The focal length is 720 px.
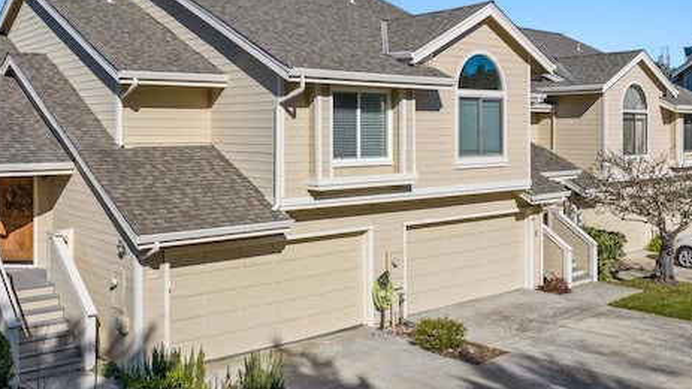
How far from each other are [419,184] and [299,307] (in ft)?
12.4

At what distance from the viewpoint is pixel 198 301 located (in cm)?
1271

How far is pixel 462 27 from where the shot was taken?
16063mm

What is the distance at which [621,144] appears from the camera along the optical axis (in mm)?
23607

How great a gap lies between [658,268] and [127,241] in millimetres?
15331

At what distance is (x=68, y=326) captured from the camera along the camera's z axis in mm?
13020

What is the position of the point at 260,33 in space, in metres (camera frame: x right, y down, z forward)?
(-1.67, -3.14, 13.94)

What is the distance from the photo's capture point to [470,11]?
53.8ft

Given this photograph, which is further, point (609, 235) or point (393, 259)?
point (609, 235)

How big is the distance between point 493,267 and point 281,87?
332 inches

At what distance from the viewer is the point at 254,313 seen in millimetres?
13559

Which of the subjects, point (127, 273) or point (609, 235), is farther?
point (609, 235)

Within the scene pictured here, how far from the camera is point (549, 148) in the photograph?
24.4 metres

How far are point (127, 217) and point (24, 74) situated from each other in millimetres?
5558

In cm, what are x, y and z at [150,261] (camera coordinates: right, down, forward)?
(-327, 111, 1187)

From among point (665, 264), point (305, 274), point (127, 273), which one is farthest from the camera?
point (665, 264)

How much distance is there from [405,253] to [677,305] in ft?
22.7

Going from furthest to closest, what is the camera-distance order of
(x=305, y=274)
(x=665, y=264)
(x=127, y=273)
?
(x=665, y=264) → (x=305, y=274) → (x=127, y=273)

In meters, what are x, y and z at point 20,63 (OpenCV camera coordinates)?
(-7.15, -2.87, 15.31)

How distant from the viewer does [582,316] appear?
16.8 meters

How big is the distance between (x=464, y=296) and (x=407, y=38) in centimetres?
647

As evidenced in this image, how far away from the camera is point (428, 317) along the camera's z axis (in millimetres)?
16293

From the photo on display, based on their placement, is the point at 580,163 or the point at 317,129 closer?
the point at 317,129
